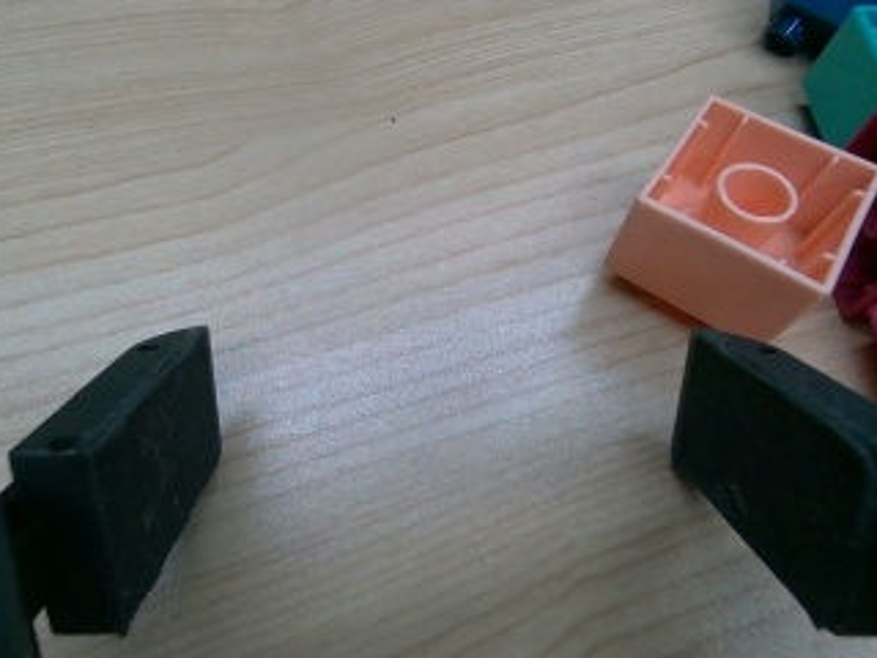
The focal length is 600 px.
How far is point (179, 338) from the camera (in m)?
0.082
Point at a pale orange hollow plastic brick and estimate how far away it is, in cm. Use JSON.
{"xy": [738, 231], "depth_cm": 9.9}
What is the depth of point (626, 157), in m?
0.135
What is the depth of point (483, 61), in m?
0.150
